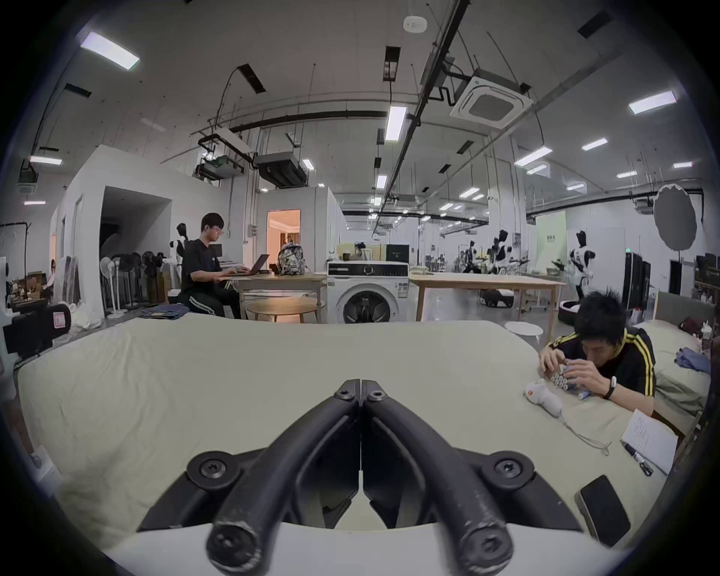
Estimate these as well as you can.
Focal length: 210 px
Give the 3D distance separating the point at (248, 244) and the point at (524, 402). 6.80 m.
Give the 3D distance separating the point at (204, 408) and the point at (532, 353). 1.05 m.
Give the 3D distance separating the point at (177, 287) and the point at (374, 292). 4.89 m.
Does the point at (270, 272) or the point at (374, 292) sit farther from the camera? The point at (270, 272).
